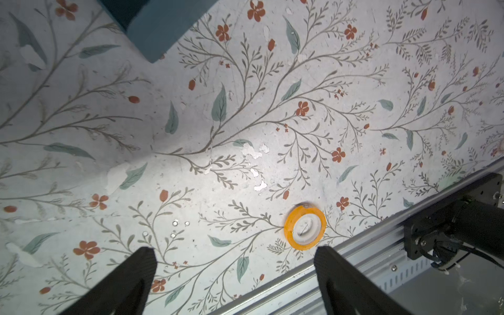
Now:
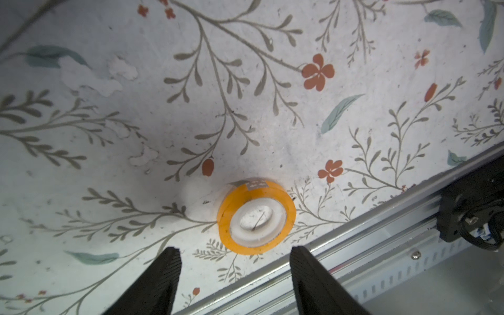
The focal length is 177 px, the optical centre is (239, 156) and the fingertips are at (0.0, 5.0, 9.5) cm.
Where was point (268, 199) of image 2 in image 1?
[312, 215]
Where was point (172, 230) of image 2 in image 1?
[261, 229]
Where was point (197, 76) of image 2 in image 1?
[291, 153]
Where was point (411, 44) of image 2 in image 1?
[377, 145]
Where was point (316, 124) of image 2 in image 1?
[337, 177]
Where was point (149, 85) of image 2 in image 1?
[272, 155]
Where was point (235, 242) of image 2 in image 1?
[293, 240]
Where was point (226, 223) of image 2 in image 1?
[291, 227]
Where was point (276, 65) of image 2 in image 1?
[321, 151]
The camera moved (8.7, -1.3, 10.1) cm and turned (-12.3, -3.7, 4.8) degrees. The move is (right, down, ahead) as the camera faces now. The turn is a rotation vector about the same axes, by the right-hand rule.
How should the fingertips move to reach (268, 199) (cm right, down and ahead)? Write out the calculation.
Match in image 1: (312, 215)
Lens distortion: small
Corrected for the turn = (312, 215) rotated by (12.3, 3.7, -4.8) degrees = (325, 170)
Disparity in x = 325 - 268 = 57 px
Pixels from centre = 325 - 239 = 86 px
Depth = (focal length * move right - pixels from centre * move ahead) / disparity = (177 * 8.7 - 86 * 10.1) / 57 = (1539.9 - 868.6) / 57 = 671.3 / 57 = 11.8 cm
Right of the camera ~ 1.9 cm
Down from the camera ~ 2.7 cm
From the fingertips = (right, down, depth) - fingertips = (1.9, 2.7, 11.8) - (0.0, 5.0, 9.5) = (1.9, -2.3, 2.3) cm
Between the fingers? no
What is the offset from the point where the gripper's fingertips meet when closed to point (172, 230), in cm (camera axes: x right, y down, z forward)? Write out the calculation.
Match in image 1: (261, 229)
Lens distortion: small
Corrected for the turn = (261, 229) rotated by (12.3, 3.7, -4.8) degrees = (275, 186)
Disparity in x = 275 - 172 = 103 px
Pixels from centre = 275 - 239 = 36 px
Depth = (focal length * move right - pixels from centre * move ahead) / disparity = (177 * 8.7 - 36 * 10.1) / 103 = (1539.9 - 363.6) / 103 = 1176.3 / 103 = 11.4 cm
Right of the camera ~ -4.4 cm
Down from the camera ~ 4.6 cm
From the fingertips = (right, down, depth) - fingertips = (-4.4, 4.6, 11.4) - (0.0, 5.0, 9.5) = (-4.4, -0.4, 1.9) cm
Between the fingers? no
